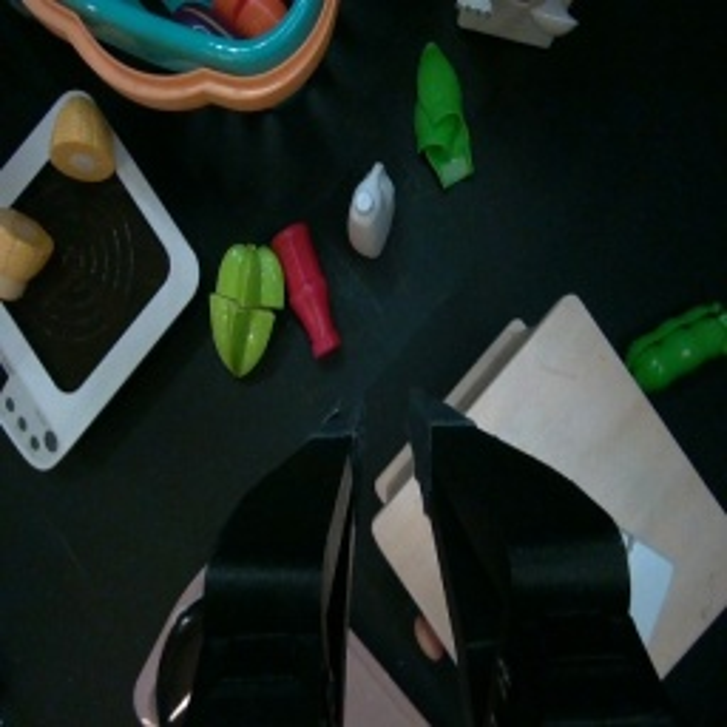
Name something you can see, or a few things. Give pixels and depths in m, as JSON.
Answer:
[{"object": "white bottle", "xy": [370, 208], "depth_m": 0.293}, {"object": "red pepper", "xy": [308, 288], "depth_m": 0.334}]

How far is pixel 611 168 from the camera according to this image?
1.165 feet

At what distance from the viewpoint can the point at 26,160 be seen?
0.34 metres

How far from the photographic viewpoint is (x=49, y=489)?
36.3cm

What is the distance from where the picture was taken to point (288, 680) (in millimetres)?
68

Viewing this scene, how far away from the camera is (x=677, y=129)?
1.162 ft

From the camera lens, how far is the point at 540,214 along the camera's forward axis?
356 mm

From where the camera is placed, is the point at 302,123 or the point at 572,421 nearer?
the point at 572,421

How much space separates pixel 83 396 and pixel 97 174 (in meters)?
0.12

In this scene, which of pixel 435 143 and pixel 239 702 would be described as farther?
pixel 435 143

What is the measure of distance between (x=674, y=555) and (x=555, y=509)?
0.724 ft

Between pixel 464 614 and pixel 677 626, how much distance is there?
21.2 centimetres

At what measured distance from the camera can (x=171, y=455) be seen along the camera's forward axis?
360 mm

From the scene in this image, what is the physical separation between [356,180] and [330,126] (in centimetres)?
4.0

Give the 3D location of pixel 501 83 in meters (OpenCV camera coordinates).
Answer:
(0.110, -0.169, 0.360)

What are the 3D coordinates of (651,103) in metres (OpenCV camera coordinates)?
(0.231, -0.156, 0.356)

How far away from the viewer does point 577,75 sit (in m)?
0.36
